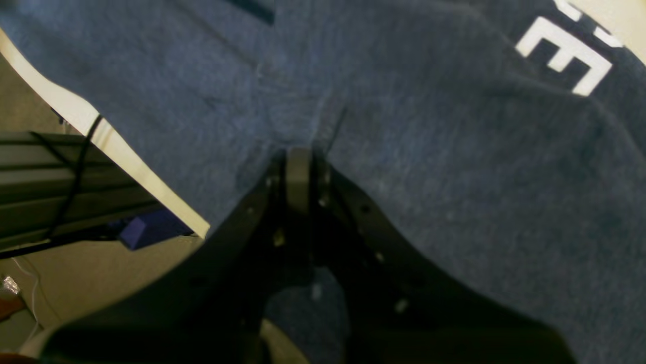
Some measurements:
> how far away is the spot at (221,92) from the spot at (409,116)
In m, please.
around 0.100 meters
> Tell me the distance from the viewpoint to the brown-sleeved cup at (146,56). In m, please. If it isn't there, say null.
null
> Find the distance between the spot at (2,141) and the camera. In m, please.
around 0.150 meters
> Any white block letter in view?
yes
